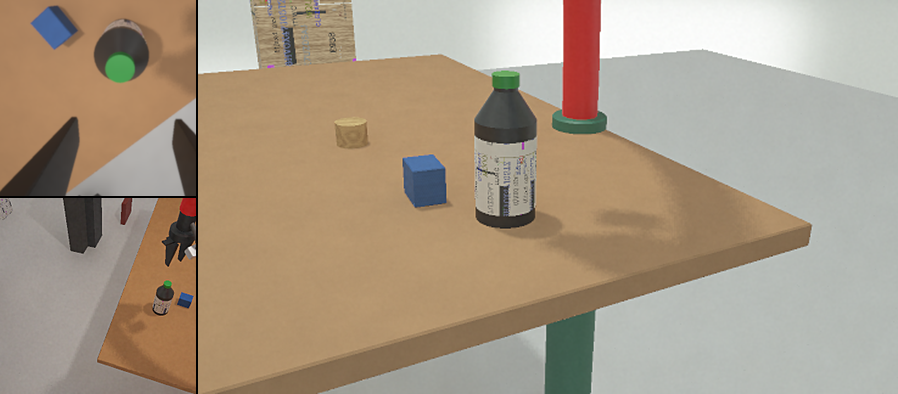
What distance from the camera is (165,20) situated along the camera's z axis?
1.087ft

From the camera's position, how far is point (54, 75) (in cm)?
40.4

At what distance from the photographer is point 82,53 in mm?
376

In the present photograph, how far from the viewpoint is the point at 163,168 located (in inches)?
63.98

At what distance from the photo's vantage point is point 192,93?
0.382 m

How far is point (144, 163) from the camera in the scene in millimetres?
1628

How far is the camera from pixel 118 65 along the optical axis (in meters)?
0.207
